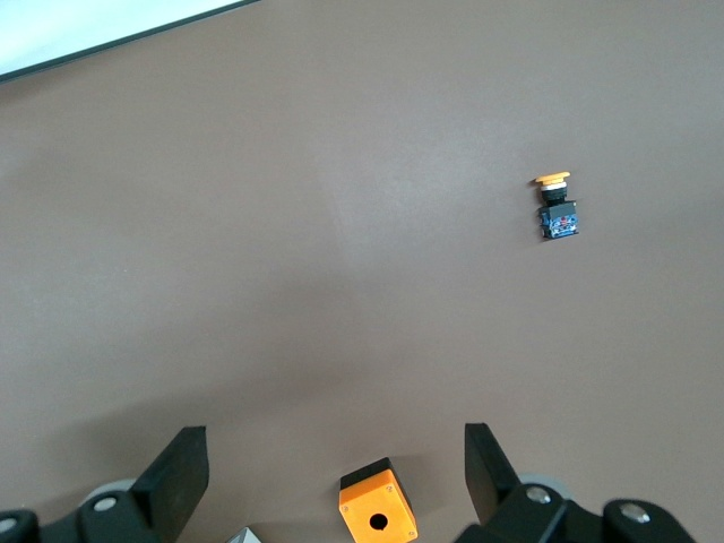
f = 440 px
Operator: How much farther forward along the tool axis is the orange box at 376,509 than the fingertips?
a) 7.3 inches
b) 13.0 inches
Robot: b
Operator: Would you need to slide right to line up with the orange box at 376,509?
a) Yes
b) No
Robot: a
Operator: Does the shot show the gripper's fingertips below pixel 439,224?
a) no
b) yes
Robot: b
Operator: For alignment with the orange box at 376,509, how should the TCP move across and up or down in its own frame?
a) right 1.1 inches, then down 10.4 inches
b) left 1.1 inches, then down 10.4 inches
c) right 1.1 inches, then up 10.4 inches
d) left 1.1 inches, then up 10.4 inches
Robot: a
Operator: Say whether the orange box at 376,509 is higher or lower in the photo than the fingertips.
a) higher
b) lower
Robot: b
